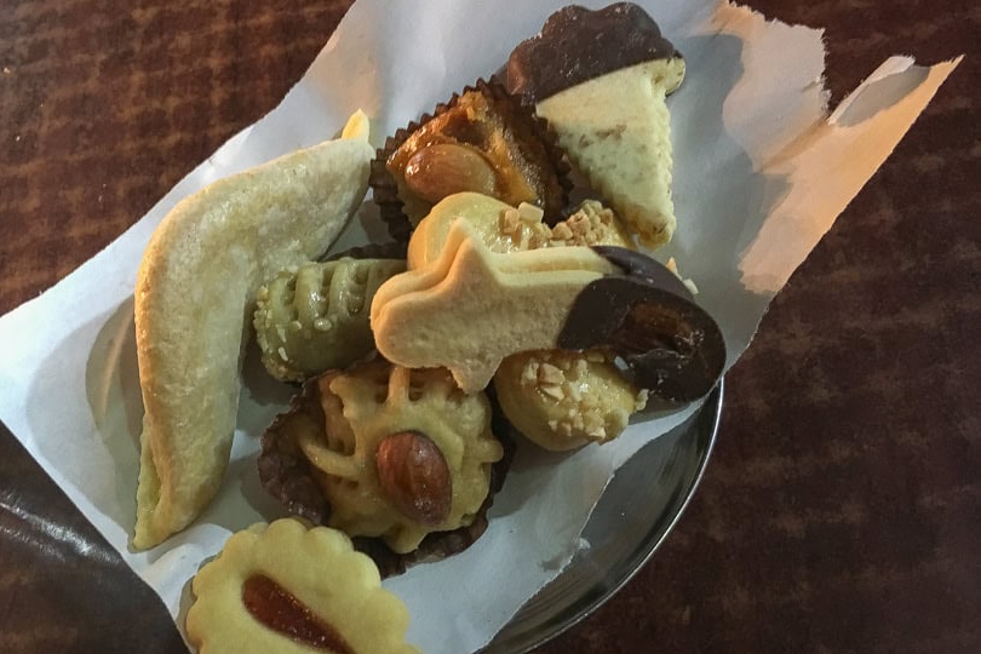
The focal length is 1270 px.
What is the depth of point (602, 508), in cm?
29.3
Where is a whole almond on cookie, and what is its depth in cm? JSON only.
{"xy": [414, 476], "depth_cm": 26.8}
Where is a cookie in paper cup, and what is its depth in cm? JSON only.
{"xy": [389, 459], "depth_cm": 27.0}
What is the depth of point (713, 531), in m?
0.31
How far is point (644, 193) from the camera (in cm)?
29.9
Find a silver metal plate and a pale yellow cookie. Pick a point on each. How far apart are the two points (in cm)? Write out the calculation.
Silver metal plate: at (614, 537), depth ≈ 29.1 cm
Pale yellow cookie: at (219, 309), depth ≈ 29.0 cm
Gap in the image plane ≈ 10.4 cm
Depth gap = 29.1 - 29.0 = 0.1 cm
Straight-line distance = √(gap in the image plane² + depth gap²) = √(10.4² + 0.1²) = 10.4 cm
